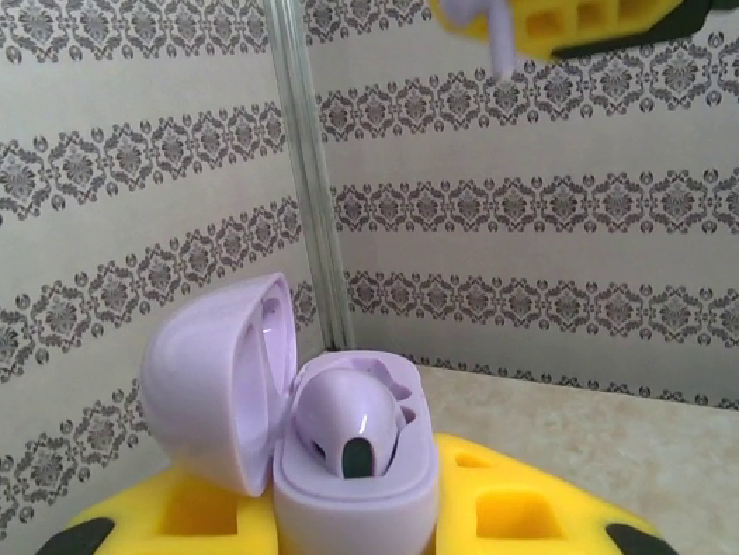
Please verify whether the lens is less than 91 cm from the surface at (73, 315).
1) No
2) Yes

2

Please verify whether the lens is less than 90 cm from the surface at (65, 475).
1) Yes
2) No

1

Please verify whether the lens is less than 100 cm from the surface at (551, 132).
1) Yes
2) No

1

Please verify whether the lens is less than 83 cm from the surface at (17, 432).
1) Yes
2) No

1

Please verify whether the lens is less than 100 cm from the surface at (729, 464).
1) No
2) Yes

2

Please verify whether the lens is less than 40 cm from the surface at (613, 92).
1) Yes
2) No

2

